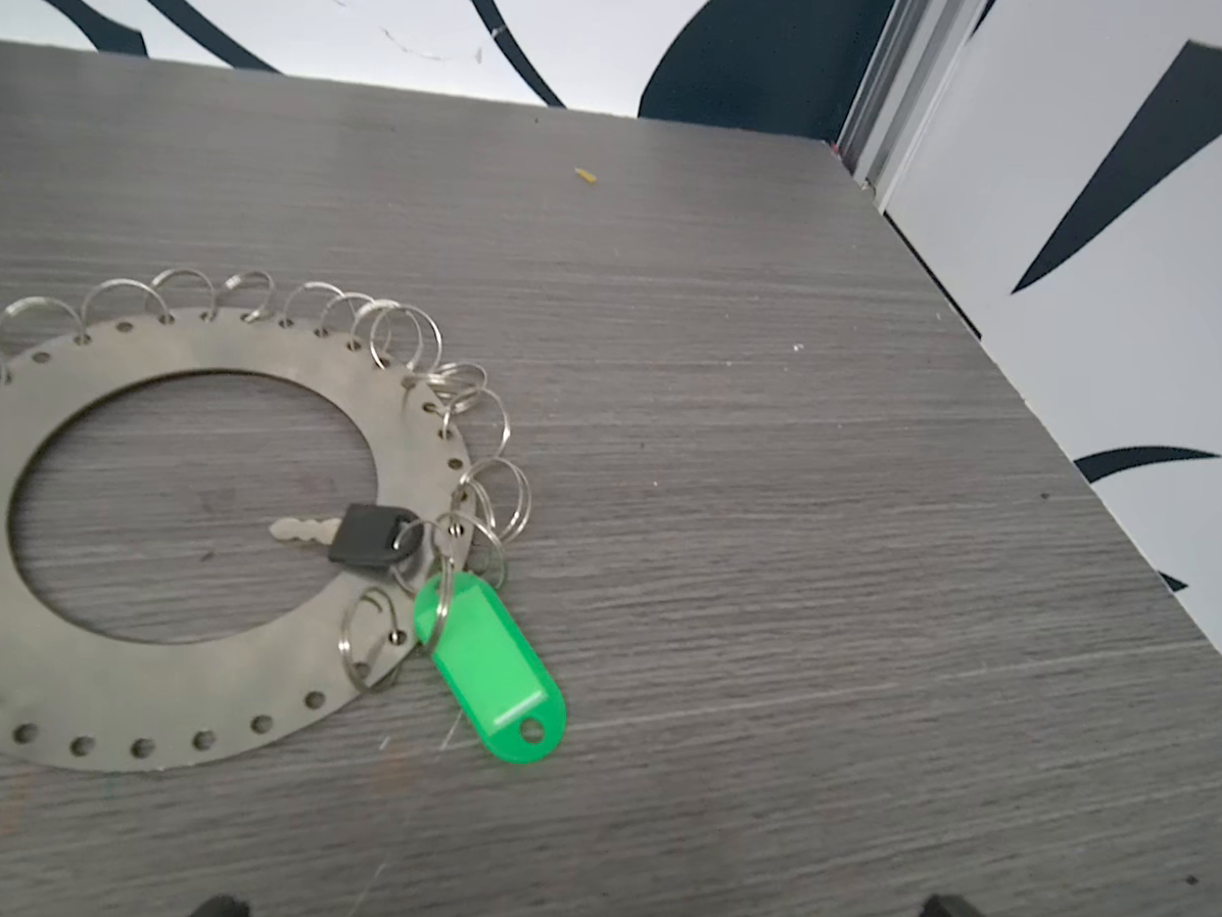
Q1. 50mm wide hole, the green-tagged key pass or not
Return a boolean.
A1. true

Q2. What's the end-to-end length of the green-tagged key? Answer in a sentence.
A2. My estimate is 41mm.

